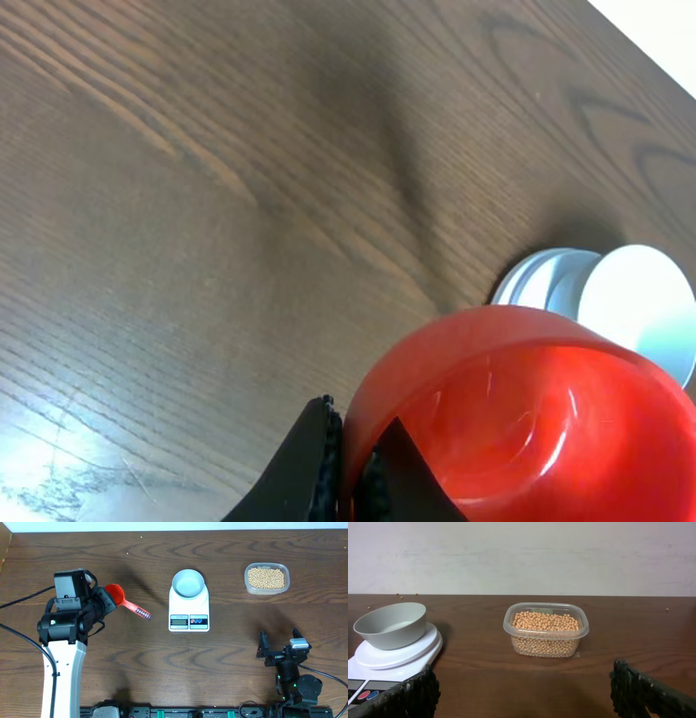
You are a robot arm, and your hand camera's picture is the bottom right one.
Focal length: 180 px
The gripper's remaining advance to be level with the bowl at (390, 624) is 267 mm.
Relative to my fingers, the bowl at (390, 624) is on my left.
